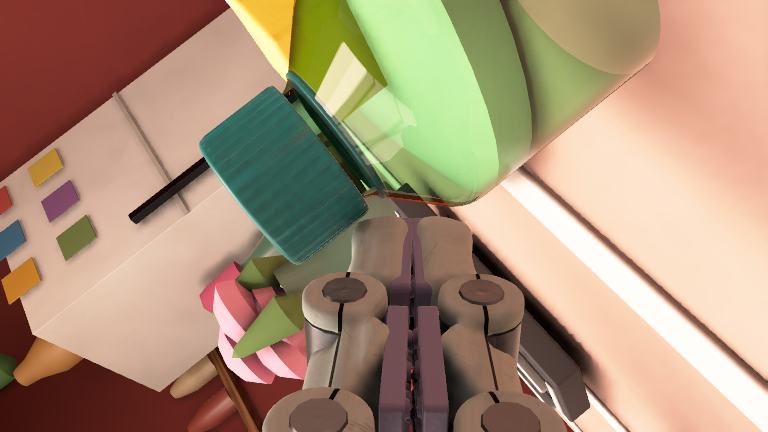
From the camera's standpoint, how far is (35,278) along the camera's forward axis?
2.497 metres

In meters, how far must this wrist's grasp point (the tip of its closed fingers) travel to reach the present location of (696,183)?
0.080

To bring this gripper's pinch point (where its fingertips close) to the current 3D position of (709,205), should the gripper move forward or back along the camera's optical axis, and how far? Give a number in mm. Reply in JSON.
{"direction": "forward", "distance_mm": 31}

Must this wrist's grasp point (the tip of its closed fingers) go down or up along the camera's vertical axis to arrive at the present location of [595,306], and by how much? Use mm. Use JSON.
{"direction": "down", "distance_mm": 28}

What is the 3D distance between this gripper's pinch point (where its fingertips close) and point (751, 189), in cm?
7.7

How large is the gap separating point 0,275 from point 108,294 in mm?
1113

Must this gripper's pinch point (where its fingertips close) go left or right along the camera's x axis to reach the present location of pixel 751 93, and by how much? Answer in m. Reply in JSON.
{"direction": "right", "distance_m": 0.062}

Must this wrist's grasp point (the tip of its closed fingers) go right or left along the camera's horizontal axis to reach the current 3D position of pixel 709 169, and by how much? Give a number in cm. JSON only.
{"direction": "right", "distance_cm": 6.9}

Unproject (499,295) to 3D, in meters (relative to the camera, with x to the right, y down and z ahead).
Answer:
(0.020, 0.014, 0.118)

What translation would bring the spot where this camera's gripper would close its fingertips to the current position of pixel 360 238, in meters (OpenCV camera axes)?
(-0.010, -0.013, 0.001)

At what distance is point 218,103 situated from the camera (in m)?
2.649

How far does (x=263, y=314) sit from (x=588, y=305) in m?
0.479

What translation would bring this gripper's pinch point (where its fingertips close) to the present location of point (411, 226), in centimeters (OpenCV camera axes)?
(0.0, -1.5, 0.6)

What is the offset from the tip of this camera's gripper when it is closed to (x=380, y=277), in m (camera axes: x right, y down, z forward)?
(-0.006, -0.006, -0.014)

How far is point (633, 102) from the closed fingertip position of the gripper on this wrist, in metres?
0.076

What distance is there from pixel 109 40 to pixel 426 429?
3007mm

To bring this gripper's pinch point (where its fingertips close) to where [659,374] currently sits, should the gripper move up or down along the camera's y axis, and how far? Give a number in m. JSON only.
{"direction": "down", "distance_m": 0.057}

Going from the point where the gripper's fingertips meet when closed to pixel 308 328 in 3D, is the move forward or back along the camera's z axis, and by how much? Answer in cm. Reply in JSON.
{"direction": "back", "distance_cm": 2.0}

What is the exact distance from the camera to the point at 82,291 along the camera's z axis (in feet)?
7.902

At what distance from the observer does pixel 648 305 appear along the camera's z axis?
25.3 cm
